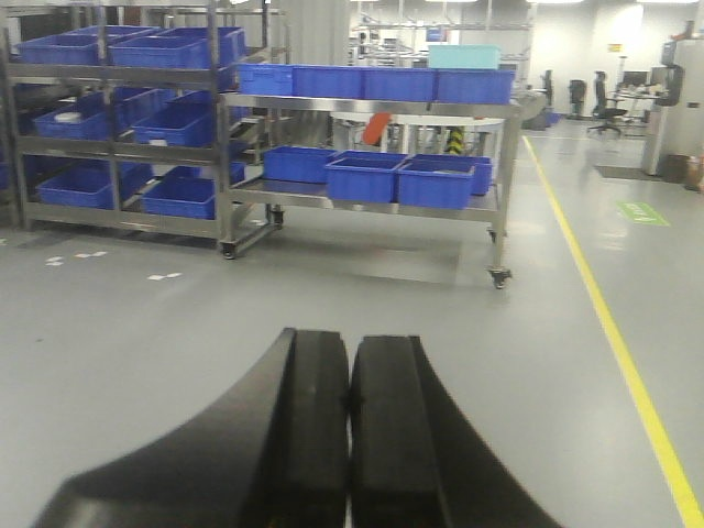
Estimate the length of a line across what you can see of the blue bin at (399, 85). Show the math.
Real span ≈ 14.2 cm
Edges: (399, 99), (400, 68)
Span in the image = sqrt((400 - 399)^2 + (99 - 68)^2) = 31 px
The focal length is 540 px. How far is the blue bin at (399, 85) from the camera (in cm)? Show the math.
Distance = focal length * real span / span in the image = 540 * 14.2 / 31 = 247.4 cm
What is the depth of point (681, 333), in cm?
229.4
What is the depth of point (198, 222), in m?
2.80
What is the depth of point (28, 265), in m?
2.78
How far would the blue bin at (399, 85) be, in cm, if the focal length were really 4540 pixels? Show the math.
Distance = focal length * real span / span in the image = 4540 * 14.2 / 31 = 2079.6 cm
